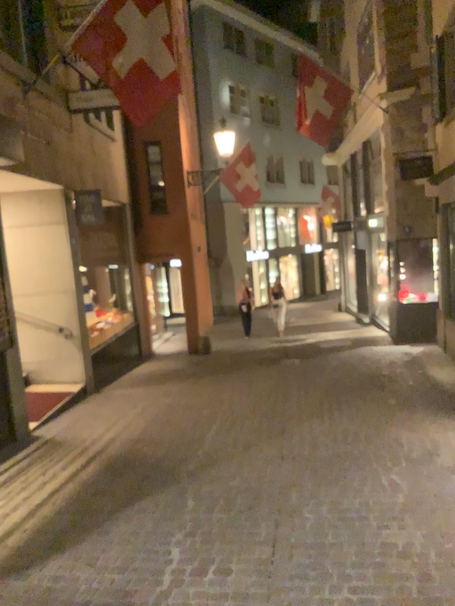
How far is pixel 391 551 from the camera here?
2850 millimetres

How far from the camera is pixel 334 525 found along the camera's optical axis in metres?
3.17

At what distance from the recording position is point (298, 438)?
4949 mm

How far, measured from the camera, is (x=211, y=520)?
335 cm

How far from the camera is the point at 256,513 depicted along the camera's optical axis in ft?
11.2

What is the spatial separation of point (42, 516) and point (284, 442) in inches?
88.3

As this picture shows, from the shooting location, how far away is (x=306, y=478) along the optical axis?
3.95 meters

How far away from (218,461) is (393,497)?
61.1 inches

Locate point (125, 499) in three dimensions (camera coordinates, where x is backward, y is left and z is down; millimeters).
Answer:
(-3771, 744, 1499)

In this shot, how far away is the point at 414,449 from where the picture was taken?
4.37 metres

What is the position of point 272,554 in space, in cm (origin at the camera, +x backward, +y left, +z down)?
(-289, -26, 146)

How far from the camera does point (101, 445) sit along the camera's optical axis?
497 centimetres

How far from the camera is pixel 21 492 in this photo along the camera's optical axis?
13.1ft

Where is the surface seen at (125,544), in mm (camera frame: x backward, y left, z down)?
(-3111, 614, 1510)
